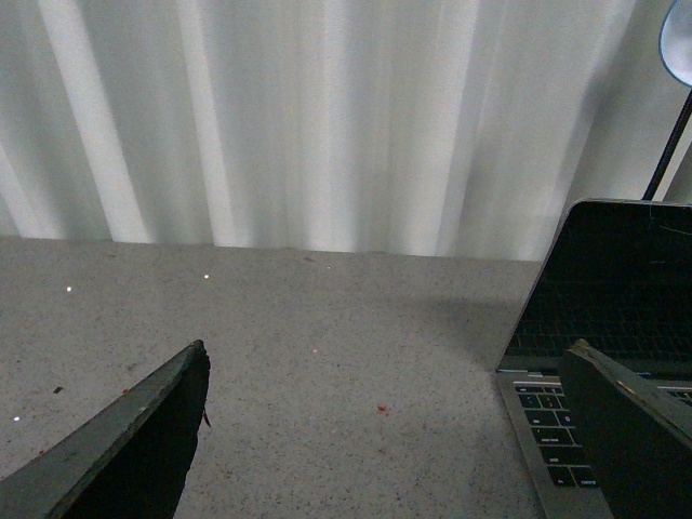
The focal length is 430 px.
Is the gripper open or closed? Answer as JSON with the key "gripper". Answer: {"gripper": "open"}
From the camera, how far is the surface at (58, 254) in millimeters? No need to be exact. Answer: about 600 millimeters
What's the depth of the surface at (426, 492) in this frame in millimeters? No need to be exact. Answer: about 330 millimeters
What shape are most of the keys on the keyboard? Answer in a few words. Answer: Rectangular with rounded corners
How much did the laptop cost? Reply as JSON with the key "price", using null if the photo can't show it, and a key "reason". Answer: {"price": null, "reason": "The photo can't show what the laptop cost."}
